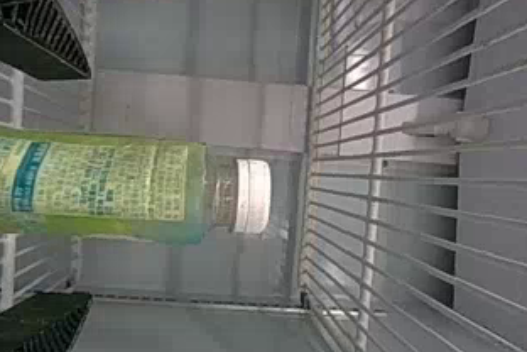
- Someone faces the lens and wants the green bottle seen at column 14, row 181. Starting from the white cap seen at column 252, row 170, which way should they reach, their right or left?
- Right.
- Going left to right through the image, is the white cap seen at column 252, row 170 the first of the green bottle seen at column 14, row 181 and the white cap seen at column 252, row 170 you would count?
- No.
